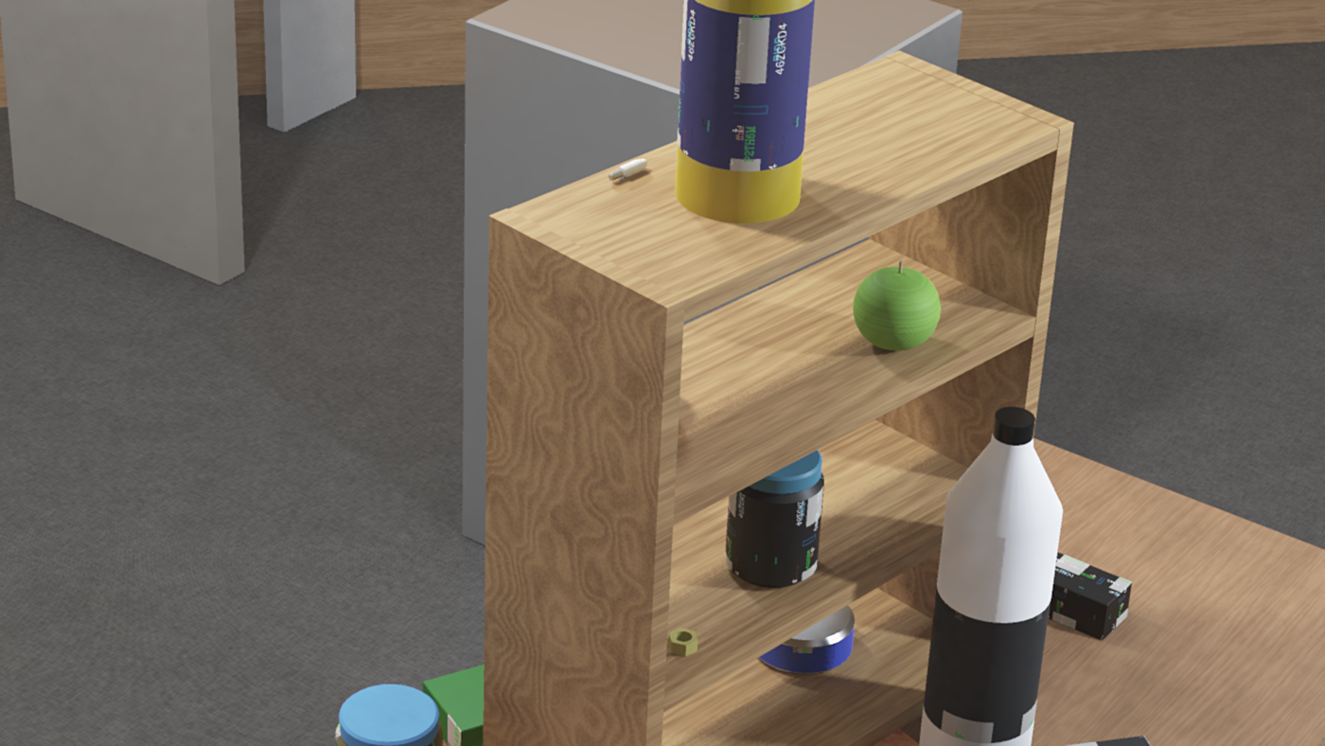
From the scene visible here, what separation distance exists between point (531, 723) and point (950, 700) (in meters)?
0.332

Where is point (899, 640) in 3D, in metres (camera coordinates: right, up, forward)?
(0.198, -0.223, 2.332)

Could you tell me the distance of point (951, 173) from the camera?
2.005m

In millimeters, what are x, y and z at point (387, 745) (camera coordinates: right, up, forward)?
(-199, -270, 2027)

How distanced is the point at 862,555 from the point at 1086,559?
1.305 feet

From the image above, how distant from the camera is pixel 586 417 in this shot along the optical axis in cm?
191.7

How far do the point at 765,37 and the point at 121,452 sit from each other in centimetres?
240.1

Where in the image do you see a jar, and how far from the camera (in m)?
[777, 525], 2.073 m

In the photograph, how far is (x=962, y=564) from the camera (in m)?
2.109

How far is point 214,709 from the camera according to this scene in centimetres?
355.8

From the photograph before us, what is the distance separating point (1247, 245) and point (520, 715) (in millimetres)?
2950

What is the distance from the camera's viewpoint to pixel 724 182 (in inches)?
75.20

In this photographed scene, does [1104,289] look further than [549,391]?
Yes

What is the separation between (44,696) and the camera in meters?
3.567

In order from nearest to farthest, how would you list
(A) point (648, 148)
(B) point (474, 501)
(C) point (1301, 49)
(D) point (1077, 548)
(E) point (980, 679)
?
(E) point (980, 679), (D) point (1077, 548), (A) point (648, 148), (B) point (474, 501), (C) point (1301, 49)

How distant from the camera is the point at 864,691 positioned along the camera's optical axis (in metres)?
2.269

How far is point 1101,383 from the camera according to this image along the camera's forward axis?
171.78 inches

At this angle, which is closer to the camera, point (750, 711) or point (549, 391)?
point (549, 391)

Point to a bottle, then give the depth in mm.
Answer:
(993,595), 2108 mm
